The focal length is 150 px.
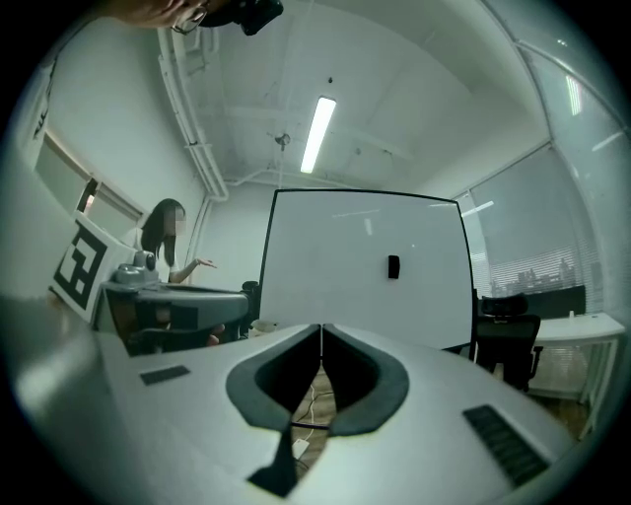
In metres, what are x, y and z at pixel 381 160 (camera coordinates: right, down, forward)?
(1.191, -1.724, 2.435)

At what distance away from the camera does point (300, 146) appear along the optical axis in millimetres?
2251

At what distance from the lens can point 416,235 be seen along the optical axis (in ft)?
2.290

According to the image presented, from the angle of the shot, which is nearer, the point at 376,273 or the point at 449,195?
the point at 376,273

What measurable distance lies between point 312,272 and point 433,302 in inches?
24.43

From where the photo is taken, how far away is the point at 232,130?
185.5 centimetres

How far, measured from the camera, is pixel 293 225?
758 millimetres

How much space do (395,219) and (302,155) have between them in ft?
8.001

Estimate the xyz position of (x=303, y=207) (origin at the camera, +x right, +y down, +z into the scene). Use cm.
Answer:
(-7.9, -23.7, 78.1)

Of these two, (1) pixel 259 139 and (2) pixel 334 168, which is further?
(2) pixel 334 168

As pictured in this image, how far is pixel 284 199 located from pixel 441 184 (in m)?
2.358

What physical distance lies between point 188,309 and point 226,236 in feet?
9.801

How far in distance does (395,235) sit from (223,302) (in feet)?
2.540

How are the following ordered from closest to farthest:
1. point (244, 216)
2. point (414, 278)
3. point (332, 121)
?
point (414, 278)
point (332, 121)
point (244, 216)

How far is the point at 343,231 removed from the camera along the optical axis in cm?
73.0

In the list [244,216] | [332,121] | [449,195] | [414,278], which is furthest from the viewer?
[244,216]

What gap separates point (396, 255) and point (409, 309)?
0.858ft

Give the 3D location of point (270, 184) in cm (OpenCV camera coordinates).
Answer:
(-98.7, -139.3, 288.6)

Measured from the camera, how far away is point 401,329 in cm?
59.1

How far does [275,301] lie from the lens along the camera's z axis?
0.669 m

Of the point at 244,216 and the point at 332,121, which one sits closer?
the point at 332,121

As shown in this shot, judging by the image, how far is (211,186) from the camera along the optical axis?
2304 millimetres

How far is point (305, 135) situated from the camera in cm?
204.9
